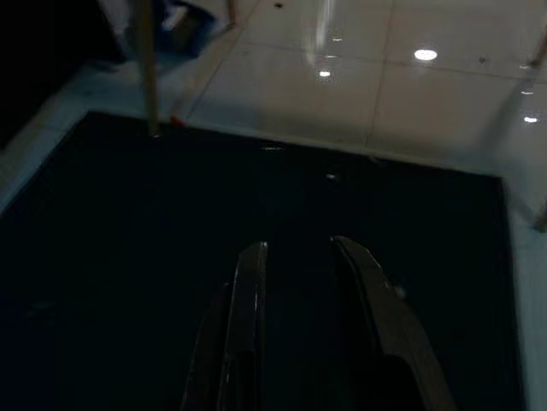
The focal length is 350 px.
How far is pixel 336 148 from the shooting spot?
0.98 metres

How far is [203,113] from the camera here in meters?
1.10

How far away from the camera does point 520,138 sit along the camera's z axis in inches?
37.98

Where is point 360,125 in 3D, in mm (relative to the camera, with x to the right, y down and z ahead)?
(251, -223, 1029)

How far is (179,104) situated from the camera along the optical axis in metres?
1.13

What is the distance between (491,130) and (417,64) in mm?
336

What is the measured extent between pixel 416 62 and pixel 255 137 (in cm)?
61.1

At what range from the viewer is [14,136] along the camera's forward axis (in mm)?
1083

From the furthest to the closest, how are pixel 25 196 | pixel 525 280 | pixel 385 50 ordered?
1. pixel 385 50
2. pixel 25 196
3. pixel 525 280

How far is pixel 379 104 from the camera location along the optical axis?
3.516 feet

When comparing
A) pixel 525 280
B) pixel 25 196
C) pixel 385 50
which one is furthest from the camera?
pixel 385 50

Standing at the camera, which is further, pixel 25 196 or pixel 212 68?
pixel 212 68

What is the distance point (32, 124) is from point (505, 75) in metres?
1.50

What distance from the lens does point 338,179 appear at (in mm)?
921

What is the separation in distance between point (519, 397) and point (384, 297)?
789mm

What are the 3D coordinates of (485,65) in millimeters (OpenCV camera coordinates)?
(681, -439, 1135)

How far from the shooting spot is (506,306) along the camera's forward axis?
2.417ft

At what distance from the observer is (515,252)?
2.617ft

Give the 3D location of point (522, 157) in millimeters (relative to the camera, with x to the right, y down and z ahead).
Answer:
(656, -118, 931)

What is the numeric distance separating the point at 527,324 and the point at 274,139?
72.9cm

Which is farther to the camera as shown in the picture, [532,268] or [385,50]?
[385,50]

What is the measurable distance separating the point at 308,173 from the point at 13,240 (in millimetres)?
771
